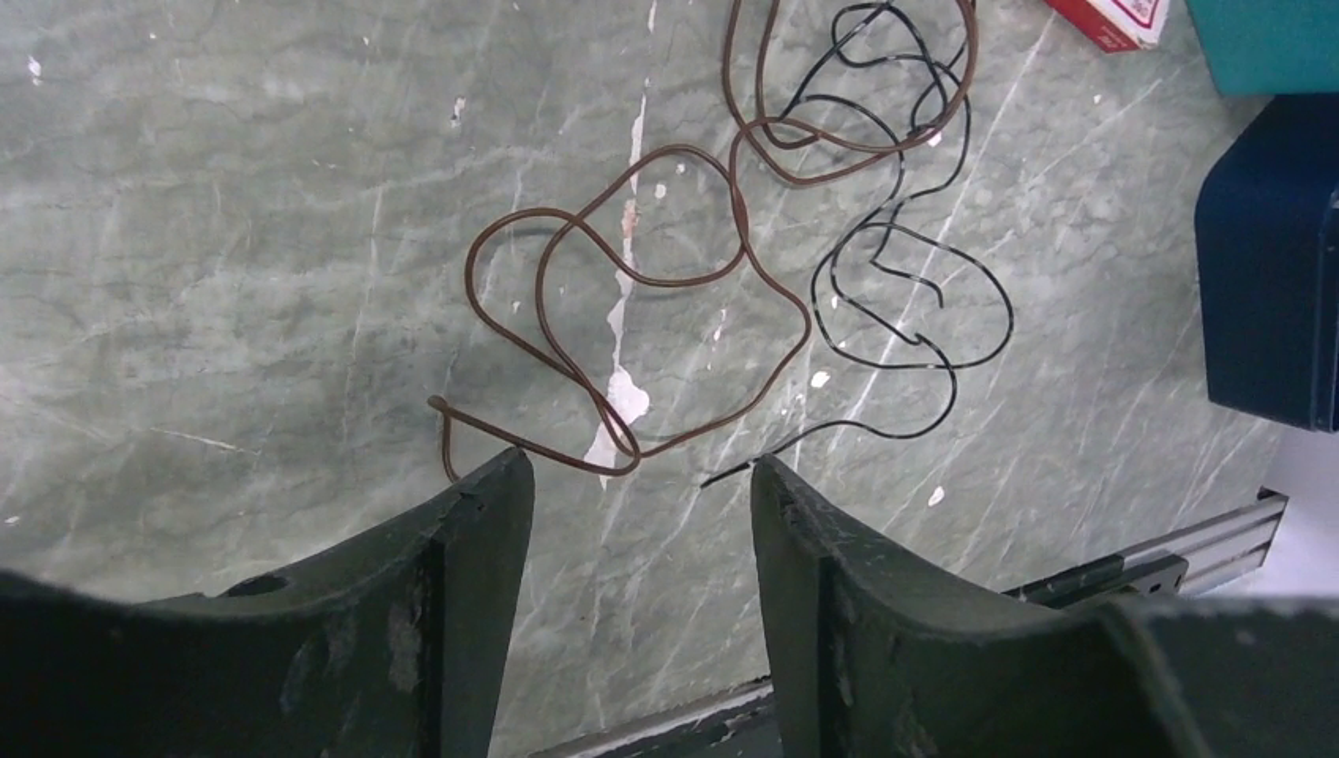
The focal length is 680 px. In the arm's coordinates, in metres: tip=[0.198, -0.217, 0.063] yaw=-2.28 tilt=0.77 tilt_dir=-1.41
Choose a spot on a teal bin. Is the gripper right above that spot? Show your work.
Teal bin: pixel (1267, 38)
Going straight down, the gripper lands at: (542, 389)
Offset right in the image ≈ 0.316 m
Offset up in the image ≈ 0.113 m
Image right, in the arm's axes = (cos(yaw), sin(yaw)) = (cos(-2.28), sin(-2.28)) = (-0.651, -0.759)
Image up, in the arm's axes = (-sin(yaw), cos(yaw)) = (0.759, -0.651)
Move = offset right * image right + offset up * image up = 0.316 * (-0.651, -0.759) + 0.113 * (0.759, -0.651) = (-0.120, -0.313) m
Target = tip + move = (0.198, -0.217) + (-0.120, -0.313) = (0.078, -0.530) m
Length of the move = sqrt((-0.120)^2 + (-0.313)^2) = 0.335 m
Lined up (within 0.02 m)? 0.335 >= 0.02, so no
